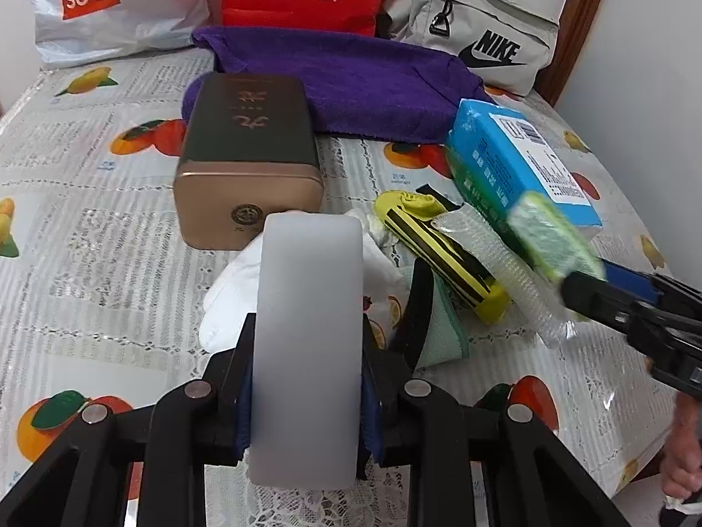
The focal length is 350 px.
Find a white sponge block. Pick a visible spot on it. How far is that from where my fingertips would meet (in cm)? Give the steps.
Where the fingertips would meet: pixel (305, 326), depth ~ 13.1 cm
White sponge block: pixel (308, 340), depth ~ 8.8 cm
Ahead = object depth - fingertip depth = 8.8 - 13.1 = -4.3 cm
Right of the fingertips ~ 0.1 cm
Down from the fingertips ~ -0.7 cm
Total distance = sqrt(ahead**2 + right**2 + down**2) = sqrt((-4.3)**2 + 0.1**2 + (-0.7)**2) = 4.4 cm
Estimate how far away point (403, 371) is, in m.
0.086
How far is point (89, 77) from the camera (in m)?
0.335
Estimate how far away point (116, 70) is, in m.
0.350
